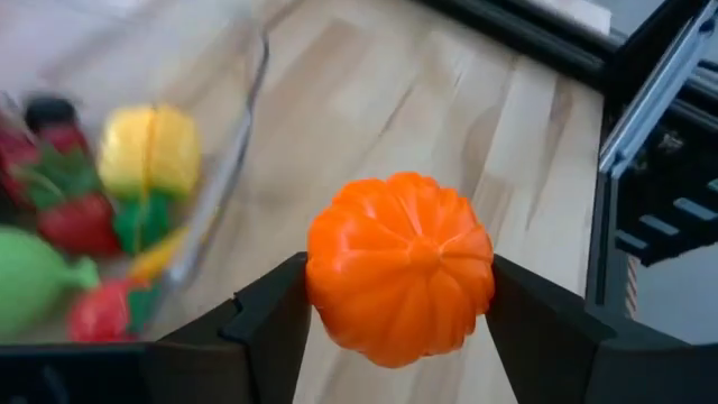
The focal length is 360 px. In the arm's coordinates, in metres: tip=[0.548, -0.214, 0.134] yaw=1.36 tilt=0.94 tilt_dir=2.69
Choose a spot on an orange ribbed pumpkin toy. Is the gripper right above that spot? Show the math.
Orange ribbed pumpkin toy: pixel (399, 267)
Going straight down, the gripper lands at: (395, 268)
Error right in the image ≈ -0.010 m
Error up in the image ≈ -0.011 m
Image right, in the arm's axes = (cos(yaw), sin(yaw)) = (cos(1.36), sin(1.36)) = (0.209, 0.978)
Image up, in the arm's axes = (-sin(yaw), cos(yaw)) = (-0.978, 0.209)
Move = error right × image right + error up × image up = -0.010 × (0.209, 0.978) + (-0.011) × (-0.978, 0.209) = (0.009, -0.012) m
New position = tip + move = (0.548, -0.214) + (0.009, -0.012) = (0.557, -0.226) m
Length of the move = √(0.009² + (-0.012)²) = 0.015 m
Lined up (within 0.02 m)? 0.015 < 0.02, so yes
